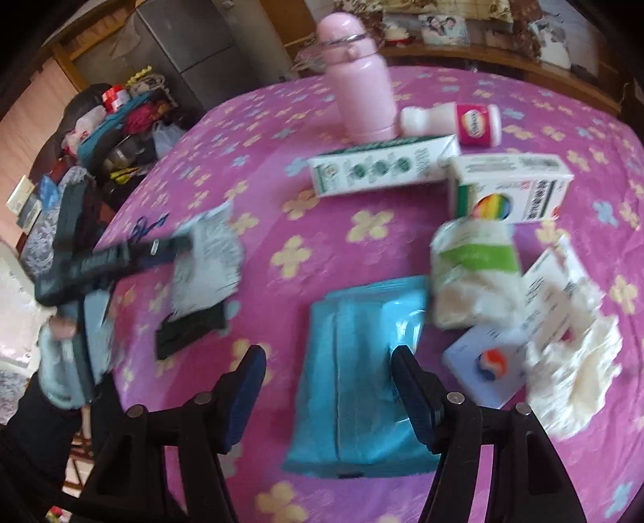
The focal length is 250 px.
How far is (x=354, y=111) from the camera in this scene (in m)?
0.22

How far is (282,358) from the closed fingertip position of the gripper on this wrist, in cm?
5.1

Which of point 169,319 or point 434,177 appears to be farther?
point 169,319

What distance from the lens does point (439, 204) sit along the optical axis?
18.4cm

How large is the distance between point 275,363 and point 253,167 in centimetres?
29.0

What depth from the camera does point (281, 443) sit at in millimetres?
136

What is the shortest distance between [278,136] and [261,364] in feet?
1.27

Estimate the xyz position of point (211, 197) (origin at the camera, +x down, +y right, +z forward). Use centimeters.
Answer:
(-13.2, -17.4, 33.2)

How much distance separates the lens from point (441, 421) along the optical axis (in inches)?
2.58

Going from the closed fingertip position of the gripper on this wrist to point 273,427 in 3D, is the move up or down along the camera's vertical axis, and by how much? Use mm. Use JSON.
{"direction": "down", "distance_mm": 60}

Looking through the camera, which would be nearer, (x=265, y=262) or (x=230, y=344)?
(x=230, y=344)

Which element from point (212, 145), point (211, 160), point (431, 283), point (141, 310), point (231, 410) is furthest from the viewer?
point (212, 145)

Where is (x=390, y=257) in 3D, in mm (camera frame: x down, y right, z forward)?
(-19, 47, 176)

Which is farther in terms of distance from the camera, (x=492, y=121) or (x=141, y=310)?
(x=141, y=310)

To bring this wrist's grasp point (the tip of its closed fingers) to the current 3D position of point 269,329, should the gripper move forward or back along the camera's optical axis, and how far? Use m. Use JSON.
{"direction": "forward", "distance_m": 0.053}

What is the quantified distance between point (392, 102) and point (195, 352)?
328 millimetres

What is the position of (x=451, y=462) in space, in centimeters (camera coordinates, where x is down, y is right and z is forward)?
(4.6, 3.2, 4.5)

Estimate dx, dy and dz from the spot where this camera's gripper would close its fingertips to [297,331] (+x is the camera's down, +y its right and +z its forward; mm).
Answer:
(-3, -22, 43)

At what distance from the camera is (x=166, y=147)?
106.2cm

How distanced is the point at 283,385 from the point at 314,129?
356 millimetres

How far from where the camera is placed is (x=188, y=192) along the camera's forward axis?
0.39 meters

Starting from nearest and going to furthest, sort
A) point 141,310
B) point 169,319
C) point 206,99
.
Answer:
point 169,319 → point 141,310 → point 206,99

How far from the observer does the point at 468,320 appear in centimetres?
11.3

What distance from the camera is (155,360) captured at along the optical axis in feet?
0.69

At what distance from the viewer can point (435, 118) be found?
0.20 meters

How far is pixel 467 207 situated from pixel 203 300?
0.22 m

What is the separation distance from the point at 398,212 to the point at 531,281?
120mm
